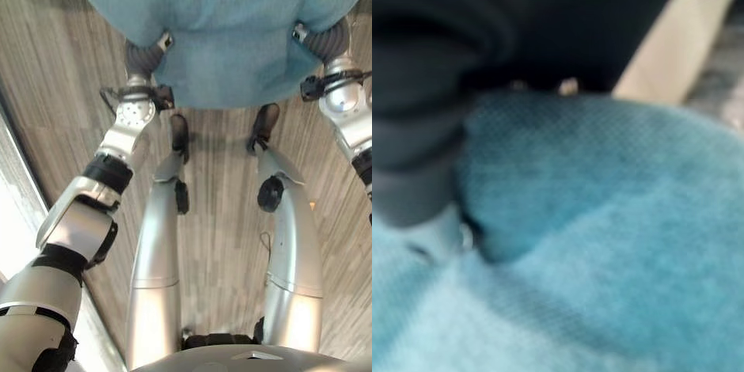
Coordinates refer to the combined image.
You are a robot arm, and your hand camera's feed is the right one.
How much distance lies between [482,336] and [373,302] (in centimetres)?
5.6

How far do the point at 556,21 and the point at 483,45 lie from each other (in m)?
0.025

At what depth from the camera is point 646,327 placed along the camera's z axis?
12.1 centimetres

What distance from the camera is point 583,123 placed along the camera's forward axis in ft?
0.375

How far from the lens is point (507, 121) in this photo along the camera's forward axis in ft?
0.359

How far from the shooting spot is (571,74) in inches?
3.93

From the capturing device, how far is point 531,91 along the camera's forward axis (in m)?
0.113

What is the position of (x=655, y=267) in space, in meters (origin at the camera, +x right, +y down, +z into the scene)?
(0.043, 0.037, 0.118)

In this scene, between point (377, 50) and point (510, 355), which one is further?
point (510, 355)

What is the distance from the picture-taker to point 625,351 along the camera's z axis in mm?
119

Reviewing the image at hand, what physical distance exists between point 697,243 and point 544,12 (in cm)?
10.8

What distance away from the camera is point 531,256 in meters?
0.120

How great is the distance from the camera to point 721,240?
11.9 cm

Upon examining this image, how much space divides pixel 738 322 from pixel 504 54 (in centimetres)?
14.7

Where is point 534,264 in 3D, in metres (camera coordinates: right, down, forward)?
(-0.012, 0.038, 0.119)

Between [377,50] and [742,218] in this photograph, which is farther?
[742,218]

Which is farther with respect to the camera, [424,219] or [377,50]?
[424,219]
